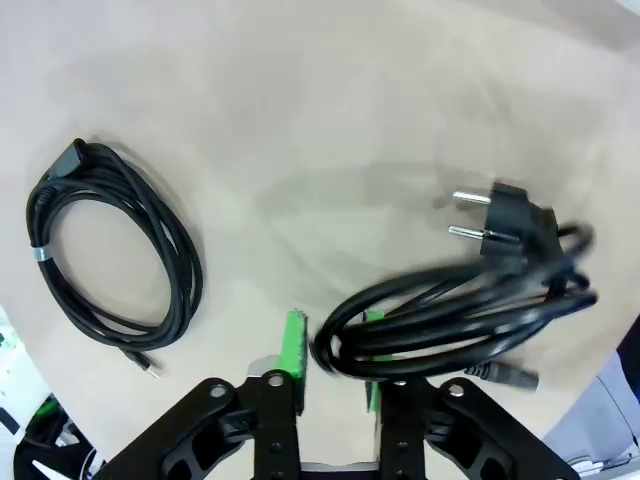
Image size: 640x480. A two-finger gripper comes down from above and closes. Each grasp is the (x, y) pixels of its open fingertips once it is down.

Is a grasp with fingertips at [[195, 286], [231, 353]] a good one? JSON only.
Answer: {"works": false, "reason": "finger_hits_object"}

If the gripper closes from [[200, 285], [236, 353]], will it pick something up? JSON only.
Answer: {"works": false, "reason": "finger_hits_object"}

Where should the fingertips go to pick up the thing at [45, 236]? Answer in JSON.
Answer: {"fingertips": [[34, 172], [74, 222]]}

